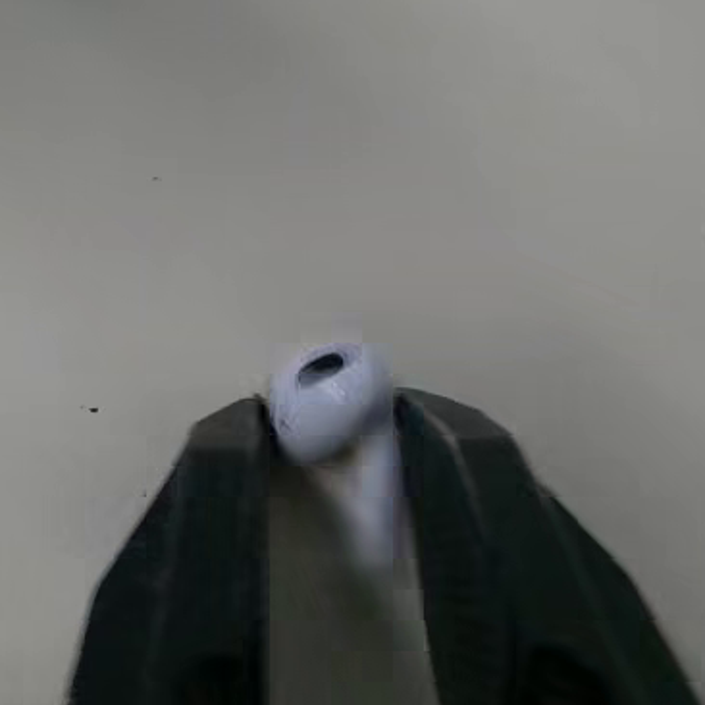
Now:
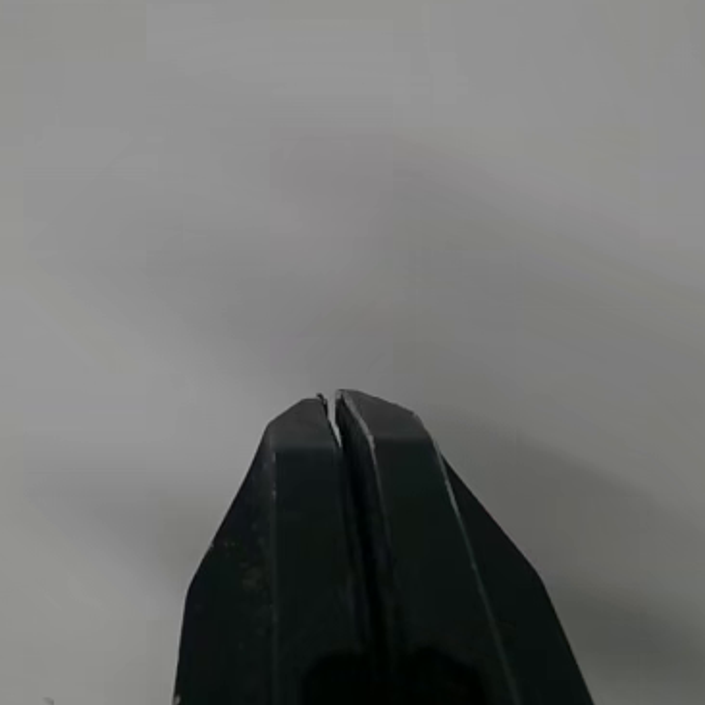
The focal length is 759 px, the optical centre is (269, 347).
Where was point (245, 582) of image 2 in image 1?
on the gripper
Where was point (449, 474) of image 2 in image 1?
on the gripper
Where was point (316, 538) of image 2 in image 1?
on the gripper
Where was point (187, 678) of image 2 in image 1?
on the gripper
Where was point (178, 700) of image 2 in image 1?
on the gripper
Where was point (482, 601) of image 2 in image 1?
on the gripper
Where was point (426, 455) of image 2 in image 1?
on the gripper
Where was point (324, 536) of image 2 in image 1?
on the gripper
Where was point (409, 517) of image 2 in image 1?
on the gripper
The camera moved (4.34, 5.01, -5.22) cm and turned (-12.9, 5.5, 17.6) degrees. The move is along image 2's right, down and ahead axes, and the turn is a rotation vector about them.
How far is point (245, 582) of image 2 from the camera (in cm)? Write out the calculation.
Same point in image 1: it moves with the camera, so can't triangulate
Depth ≈ 6.4 cm
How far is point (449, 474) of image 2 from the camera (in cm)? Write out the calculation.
Same point in image 1: it moves with the camera, so can't triangulate
Depth ≈ 7.3 cm
